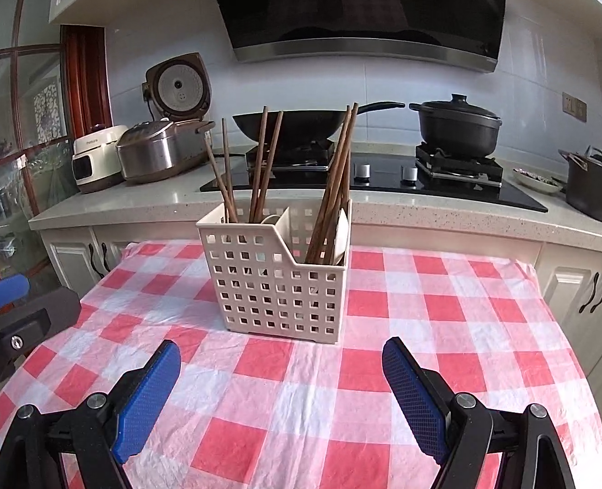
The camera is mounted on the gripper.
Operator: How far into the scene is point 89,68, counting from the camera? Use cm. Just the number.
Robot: 87.9
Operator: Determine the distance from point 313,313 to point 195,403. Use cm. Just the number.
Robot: 15.6
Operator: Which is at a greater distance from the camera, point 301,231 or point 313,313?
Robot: point 301,231
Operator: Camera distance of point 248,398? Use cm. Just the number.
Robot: 24.4
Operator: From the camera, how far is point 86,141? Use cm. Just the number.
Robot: 73.7
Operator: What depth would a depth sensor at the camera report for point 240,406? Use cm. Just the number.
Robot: 23.6
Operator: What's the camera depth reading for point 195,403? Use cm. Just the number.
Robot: 23.6
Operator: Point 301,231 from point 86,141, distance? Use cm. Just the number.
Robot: 92.8
